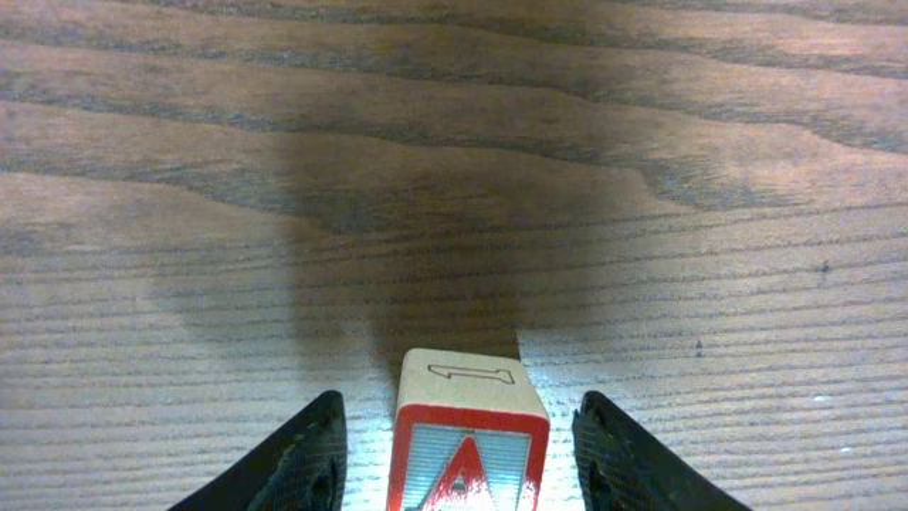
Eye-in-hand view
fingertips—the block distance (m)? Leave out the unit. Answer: 0.010
